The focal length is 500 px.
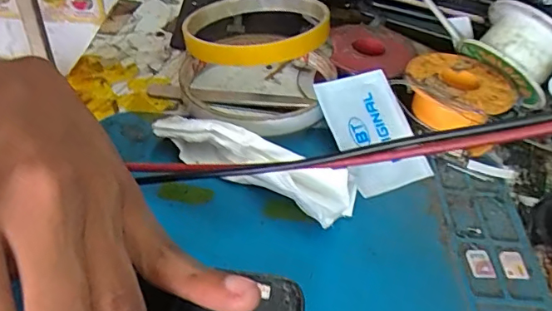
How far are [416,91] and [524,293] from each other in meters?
0.103

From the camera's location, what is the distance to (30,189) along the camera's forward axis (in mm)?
136

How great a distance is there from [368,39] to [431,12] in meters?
0.049

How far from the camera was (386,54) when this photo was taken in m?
0.271

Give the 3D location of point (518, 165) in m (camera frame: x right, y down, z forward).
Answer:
(0.119, 0.005, 0.245)

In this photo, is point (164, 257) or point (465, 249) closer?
point (164, 257)

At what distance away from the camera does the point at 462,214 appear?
0.725 feet

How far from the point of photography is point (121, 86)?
0.272 metres

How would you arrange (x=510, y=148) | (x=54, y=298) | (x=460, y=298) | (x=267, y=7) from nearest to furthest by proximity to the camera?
(x=54, y=298)
(x=460, y=298)
(x=510, y=148)
(x=267, y=7)

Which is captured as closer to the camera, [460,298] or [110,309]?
[110,309]

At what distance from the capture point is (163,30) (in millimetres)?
317

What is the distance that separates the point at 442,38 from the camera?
0.999ft

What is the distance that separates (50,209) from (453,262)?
151mm

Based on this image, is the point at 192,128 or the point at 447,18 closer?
the point at 192,128

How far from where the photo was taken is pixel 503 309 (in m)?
0.186

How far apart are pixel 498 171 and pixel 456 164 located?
0.020 m

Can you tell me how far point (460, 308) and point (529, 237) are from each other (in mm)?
52

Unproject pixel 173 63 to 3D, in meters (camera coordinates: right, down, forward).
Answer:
(-0.060, -0.054, 0.293)

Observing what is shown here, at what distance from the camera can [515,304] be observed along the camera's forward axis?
18.8 cm

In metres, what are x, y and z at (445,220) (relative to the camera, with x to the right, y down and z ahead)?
(0.074, 0.028, 0.217)

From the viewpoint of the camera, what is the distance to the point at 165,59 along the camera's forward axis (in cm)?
29.7

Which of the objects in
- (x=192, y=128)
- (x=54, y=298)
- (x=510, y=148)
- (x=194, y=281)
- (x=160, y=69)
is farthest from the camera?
(x=160, y=69)

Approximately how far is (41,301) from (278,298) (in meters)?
0.079
